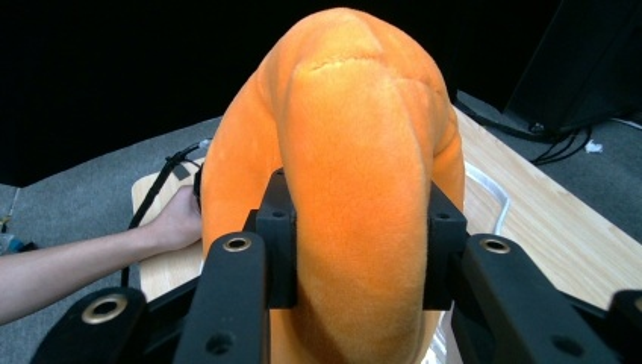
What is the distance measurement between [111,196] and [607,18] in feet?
6.446

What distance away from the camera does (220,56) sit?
3.007 ft

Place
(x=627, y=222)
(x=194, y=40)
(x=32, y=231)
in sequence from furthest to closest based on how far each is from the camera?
1. (x=32, y=231)
2. (x=627, y=222)
3. (x=194, y=40)

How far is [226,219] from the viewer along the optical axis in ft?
0.426

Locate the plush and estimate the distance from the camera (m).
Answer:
(356,152), 0.068 m

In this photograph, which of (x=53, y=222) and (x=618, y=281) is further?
(x=53, y=222)

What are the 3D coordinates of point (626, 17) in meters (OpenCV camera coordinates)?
(0.968, -0.520, 1.041)

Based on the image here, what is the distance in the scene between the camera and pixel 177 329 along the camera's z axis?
0.217 ft

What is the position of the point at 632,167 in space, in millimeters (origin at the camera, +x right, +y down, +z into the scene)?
(1283, -58, 1346)

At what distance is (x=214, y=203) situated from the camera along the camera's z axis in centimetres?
13.3

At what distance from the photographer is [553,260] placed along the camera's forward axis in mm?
411

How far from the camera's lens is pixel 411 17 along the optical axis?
1186 mm

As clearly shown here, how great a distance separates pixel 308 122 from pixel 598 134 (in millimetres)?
1914

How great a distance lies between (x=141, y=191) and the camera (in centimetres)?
52.1

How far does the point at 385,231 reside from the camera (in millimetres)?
69

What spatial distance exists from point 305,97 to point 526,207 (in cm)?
50.0

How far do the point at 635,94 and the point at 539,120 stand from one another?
1.420 ft

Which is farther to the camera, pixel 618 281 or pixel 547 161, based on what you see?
pixel 547 161
